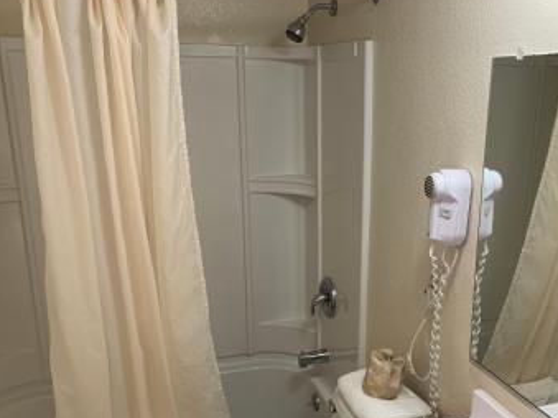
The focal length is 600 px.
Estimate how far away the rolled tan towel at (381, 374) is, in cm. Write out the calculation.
Edges: (383, 348), (383, 400)
Actual span ~ 14.4 cm
Span in pixels = 400 - 348 = 52 px
Depth = focal length * actual span / span in pixels = 600 * 14.4 / 52 = 166.2 cm
